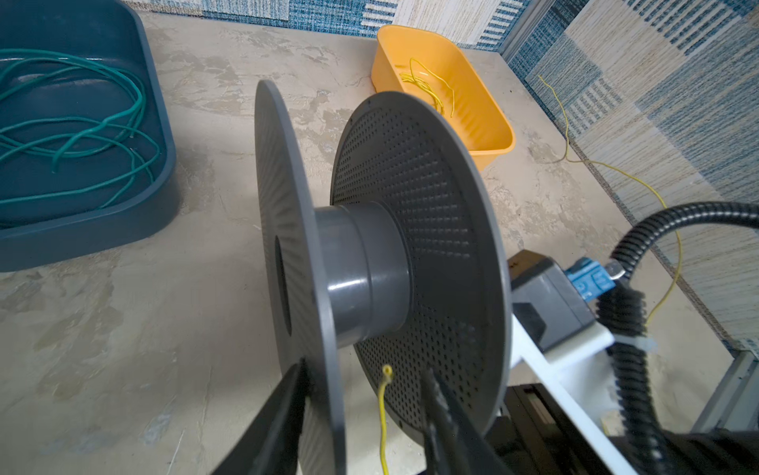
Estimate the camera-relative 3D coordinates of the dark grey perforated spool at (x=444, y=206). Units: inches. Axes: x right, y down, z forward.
1.2, -0.3, 4.0
